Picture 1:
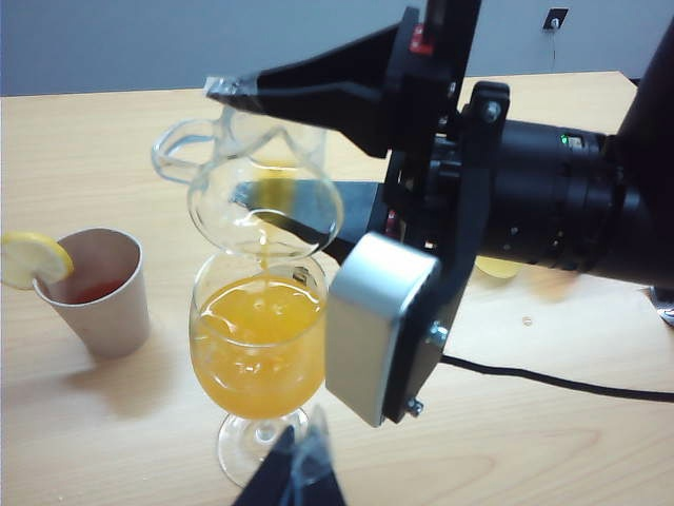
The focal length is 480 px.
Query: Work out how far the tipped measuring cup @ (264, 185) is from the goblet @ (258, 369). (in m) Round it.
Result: 0.09
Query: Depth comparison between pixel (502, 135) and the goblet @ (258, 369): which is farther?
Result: goblet @ (258, 369)
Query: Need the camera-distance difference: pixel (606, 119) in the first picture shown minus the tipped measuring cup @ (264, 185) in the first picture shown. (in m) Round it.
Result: 0.58
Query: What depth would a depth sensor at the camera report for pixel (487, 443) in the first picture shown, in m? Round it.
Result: 0.40
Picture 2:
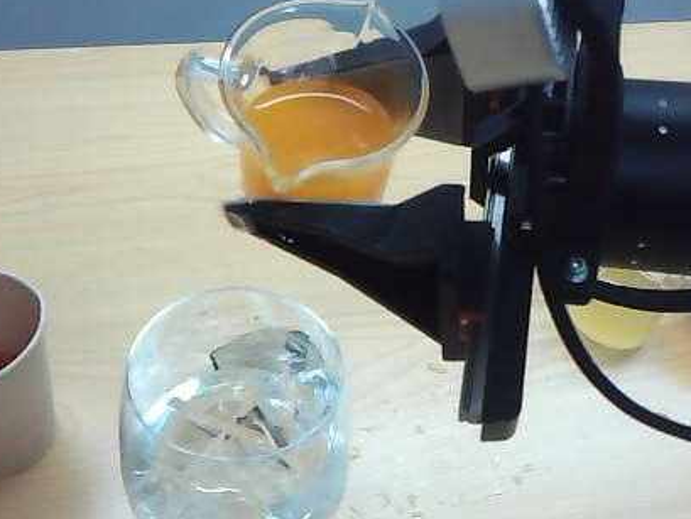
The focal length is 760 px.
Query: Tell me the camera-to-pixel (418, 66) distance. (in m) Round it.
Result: 0.23
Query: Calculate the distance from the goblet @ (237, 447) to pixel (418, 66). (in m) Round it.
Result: 0.13
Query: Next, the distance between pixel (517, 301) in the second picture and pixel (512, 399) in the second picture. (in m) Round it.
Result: 0.03
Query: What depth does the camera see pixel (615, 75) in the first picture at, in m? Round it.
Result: 0.88
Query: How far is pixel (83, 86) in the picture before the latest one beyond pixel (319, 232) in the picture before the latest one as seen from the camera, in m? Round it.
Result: 1.46
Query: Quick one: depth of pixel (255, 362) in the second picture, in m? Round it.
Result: 0.26
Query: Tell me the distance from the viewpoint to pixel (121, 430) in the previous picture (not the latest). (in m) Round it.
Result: 0.37
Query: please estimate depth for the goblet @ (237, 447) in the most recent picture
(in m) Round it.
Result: 0.25
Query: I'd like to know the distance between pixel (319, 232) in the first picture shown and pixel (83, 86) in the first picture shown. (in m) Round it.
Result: 1.80
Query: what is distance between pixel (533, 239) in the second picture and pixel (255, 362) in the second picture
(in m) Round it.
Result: 0.10
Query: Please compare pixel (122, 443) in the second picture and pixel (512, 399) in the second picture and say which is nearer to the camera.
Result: pixel (512, 399) in the second picture
